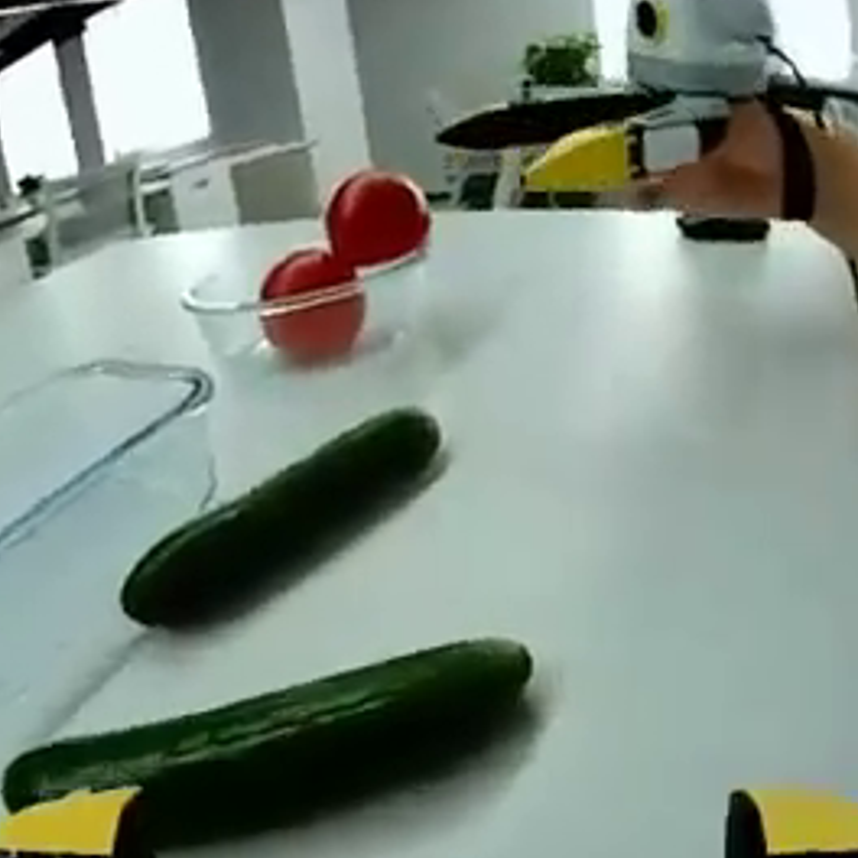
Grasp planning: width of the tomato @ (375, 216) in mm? 63
